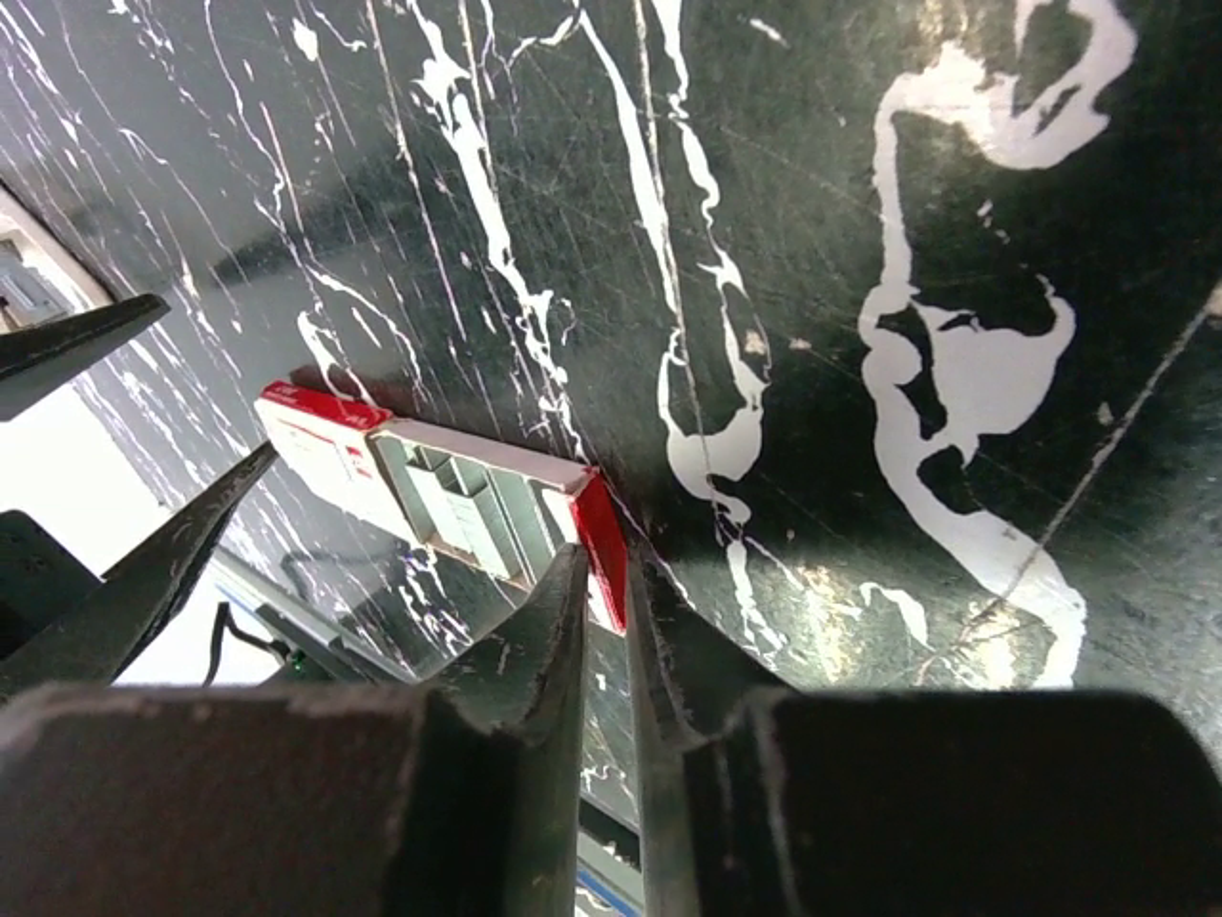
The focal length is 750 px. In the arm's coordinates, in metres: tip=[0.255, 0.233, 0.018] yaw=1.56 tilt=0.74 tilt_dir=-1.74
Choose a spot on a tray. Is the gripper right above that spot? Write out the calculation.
Tray: at (459, 501)
Spot straight below the gripper: (612, 561)
Error right in the picture ≈ -0.046 m
Error up in the picture ≈ -0.011 m (as if seen from straight overhead; perspective puts the point's pixel above the landing spot)
Picture right, in the arm's axes = (cos(yaw), sin(yaw)) = (cos(1.56), sin(1.56)) = (0.011, 1.000)
Picture up, in the arm's axes = (-sin(yaw), cos(yaw)) = (-1.000, 0.011)
Move = error right × picture right + error up × picture up = -0.046 × (0.011, 1.000) + (-0.011) × (-1.000, 0.011) = (0.010, -0.046) m
Goal = tip + move = (0.255, 0.233) + (0.010, -0.046) = (0.265, 0.187) m
Length of the move = √(0.010² + (-0.046)²) = 0.047 m
Lined up (within 0.02 m)? 0.047 ≥ 0.02, so no
